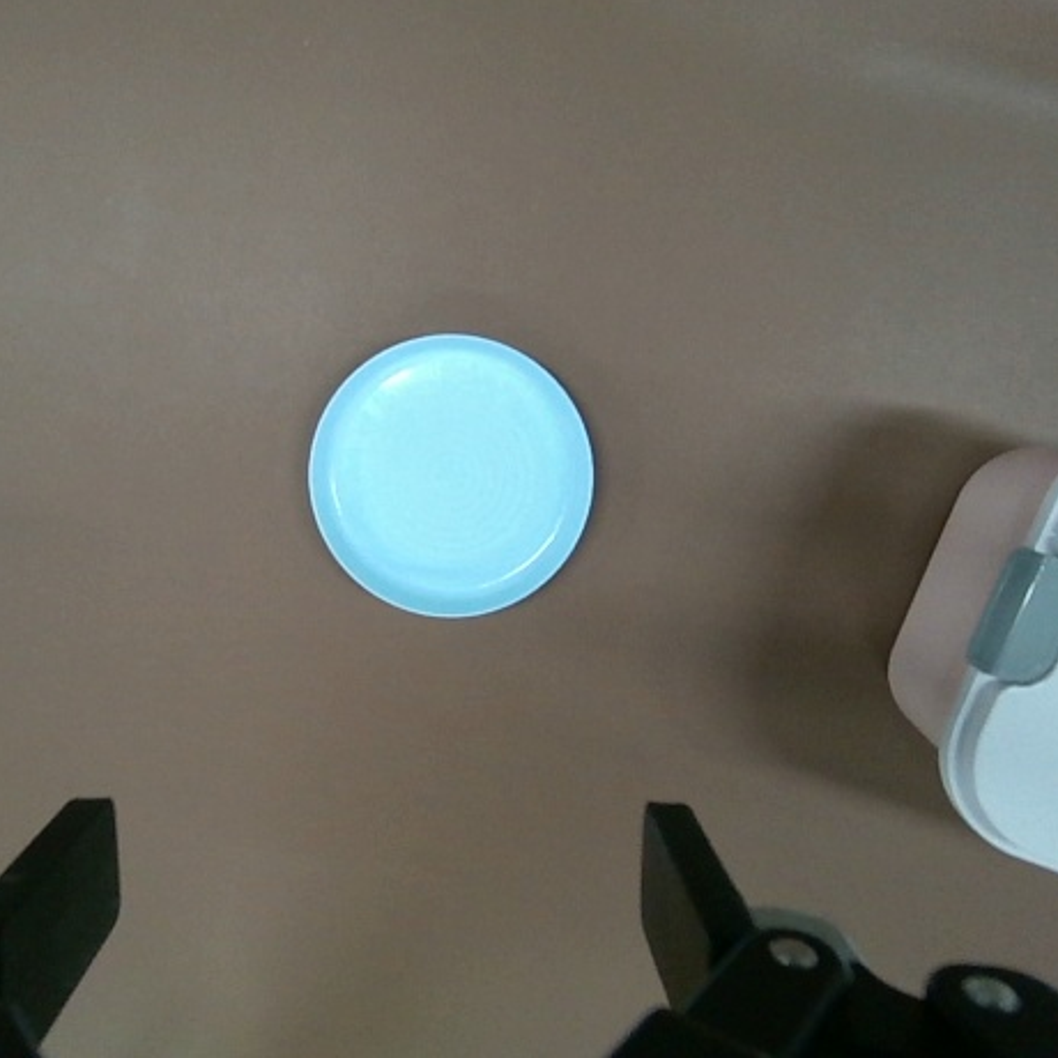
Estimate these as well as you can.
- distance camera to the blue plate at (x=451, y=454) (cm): 59
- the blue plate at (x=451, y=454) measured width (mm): 186
